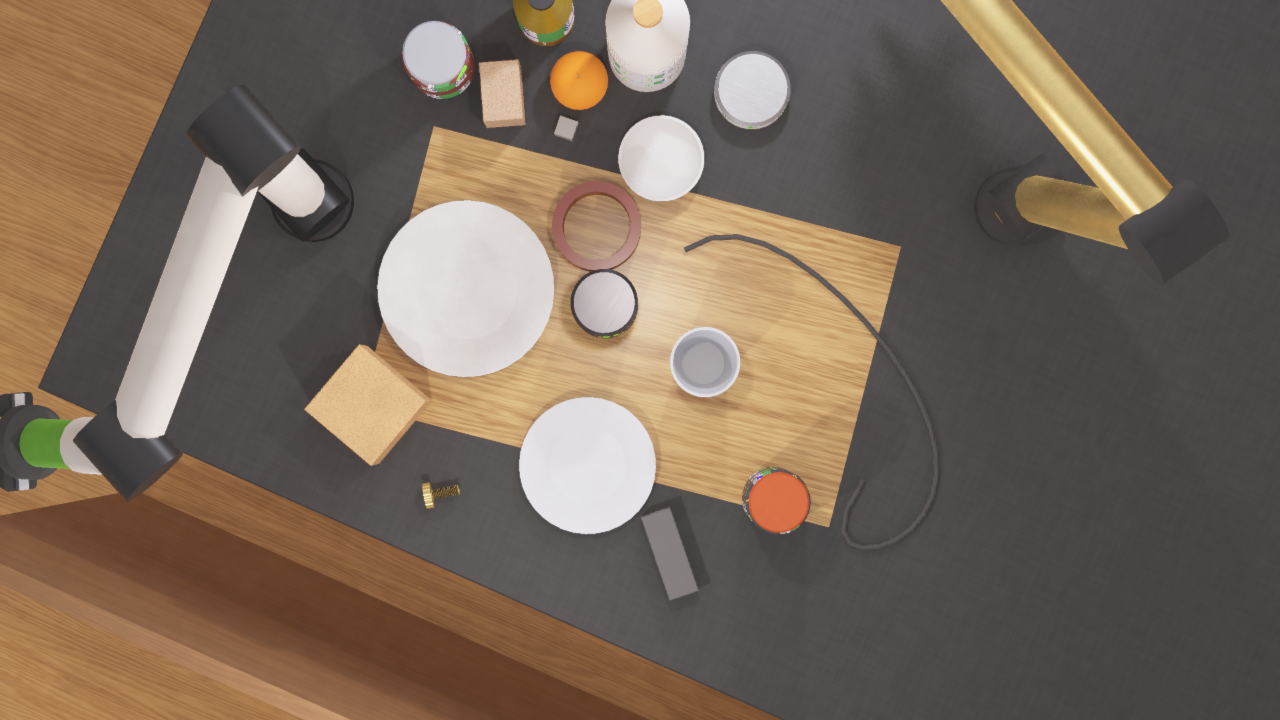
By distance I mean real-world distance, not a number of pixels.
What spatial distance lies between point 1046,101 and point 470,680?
1392 millimetres

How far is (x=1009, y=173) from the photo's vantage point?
277.9 cm

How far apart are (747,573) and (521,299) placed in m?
0.402

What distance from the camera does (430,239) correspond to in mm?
2803

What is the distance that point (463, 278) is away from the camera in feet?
9.212

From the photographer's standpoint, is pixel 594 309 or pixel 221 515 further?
pixel 221 515

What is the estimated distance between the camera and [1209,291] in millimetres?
2813

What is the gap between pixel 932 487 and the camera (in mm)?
2803

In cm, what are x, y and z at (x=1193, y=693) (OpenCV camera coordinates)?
(62.6, 37.7, 280.7)

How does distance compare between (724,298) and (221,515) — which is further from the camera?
(221,515)

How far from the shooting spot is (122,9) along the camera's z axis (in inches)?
147.44

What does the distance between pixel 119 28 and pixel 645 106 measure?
4.065 feet

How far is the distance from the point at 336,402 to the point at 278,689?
12.57 inches

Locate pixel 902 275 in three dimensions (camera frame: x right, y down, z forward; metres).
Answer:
(0.297, -0.096, 2.813)

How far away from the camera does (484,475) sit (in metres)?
2.809

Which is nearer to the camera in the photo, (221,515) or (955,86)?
(955,86)

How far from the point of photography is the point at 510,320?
2.806m
